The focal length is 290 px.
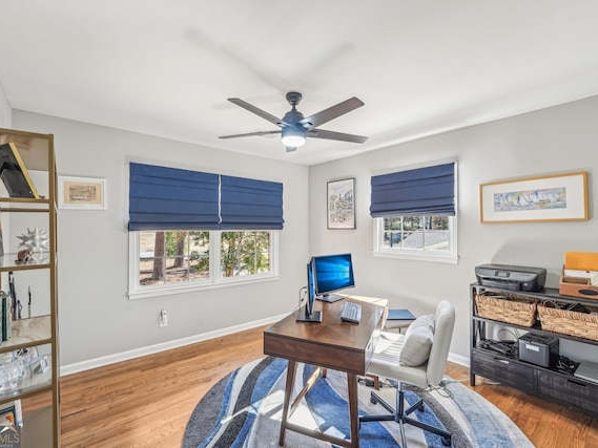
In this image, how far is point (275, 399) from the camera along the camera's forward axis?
2389mm

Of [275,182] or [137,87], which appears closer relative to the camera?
[137,87]

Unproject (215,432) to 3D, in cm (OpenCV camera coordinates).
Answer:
(-57, 143, 200)

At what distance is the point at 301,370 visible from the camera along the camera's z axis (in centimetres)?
286

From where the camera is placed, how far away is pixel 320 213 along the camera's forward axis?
4692 mm

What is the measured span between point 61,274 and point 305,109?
9.02ft

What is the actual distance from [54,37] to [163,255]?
2321mm

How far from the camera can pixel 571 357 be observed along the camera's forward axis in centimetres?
248

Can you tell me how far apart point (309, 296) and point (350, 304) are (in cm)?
45

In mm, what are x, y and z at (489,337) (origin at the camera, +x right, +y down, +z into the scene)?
(1832, 1096, 2905)

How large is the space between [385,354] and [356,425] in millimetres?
520

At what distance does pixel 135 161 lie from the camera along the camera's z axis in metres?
3.17

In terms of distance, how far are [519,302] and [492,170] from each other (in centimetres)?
126

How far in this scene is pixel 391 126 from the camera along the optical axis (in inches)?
121

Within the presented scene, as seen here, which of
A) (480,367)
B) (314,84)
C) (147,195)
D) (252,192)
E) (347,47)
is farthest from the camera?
(252,192)

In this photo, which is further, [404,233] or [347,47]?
[404,233]

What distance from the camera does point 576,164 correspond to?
98.1 inches

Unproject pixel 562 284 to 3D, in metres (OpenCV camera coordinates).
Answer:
(1.99, 0.46, 2.29)

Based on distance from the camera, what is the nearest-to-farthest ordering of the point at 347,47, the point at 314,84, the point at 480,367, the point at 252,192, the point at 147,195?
the point at 347,47, the point at 314,84, the point at 480,367, the point at 147,195, the point at 252,192

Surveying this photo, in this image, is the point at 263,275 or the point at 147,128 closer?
the point at 147,128

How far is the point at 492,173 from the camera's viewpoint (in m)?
2.94

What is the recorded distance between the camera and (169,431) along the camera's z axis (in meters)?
2.02

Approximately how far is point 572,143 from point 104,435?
165 inches
